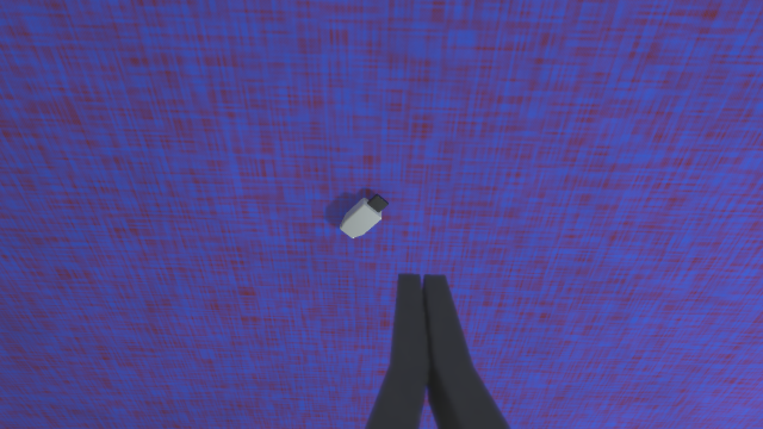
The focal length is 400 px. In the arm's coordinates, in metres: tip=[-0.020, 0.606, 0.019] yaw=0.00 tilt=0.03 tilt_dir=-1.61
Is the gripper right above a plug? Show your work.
Plug: pixel (363, 216)
Spot straight below the gripper: (404, 121)
Error right in the image ≈ -0.018 m
Error up in the image ≈ -0.046 m
Image right, in the arm's axes = (cos(yaw), sin(yaw)) = (cos(0.00), sin(0.00)) = (1.000, 0.000)
Image up, in the arm's axes = (-sin(yaw), cos(yaw)) = (0.000, 1.000)
Move = error right × image right + error up × image up = -0.018 × (1.000, 0.000) + (-0.046) × (0.000, 1.000) = (-0.018, -0.046) m
Goal = tip + move = (-0.020, 0.606) + (-0.018, -0.046) = (-0.038, 0.560) m
Length of the move = √((-0.018)² + (-0.046)²) = 0.049 m
Lined up (within 0.02 m)? 0.049 ≥ 0.02, so no
